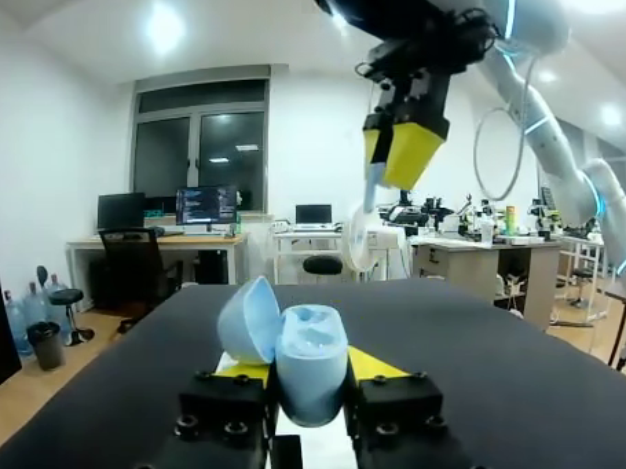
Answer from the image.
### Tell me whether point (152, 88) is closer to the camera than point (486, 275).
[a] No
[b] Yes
[a] No

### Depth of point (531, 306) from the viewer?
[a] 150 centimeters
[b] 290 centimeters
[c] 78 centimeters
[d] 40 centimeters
[a] 150 centimeters

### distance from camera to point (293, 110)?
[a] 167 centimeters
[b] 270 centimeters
[b] 270 centimeters

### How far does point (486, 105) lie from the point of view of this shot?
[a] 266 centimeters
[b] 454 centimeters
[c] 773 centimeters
[a] 266 centimeters

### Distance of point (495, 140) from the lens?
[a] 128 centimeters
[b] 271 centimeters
[b] 271 centimeters

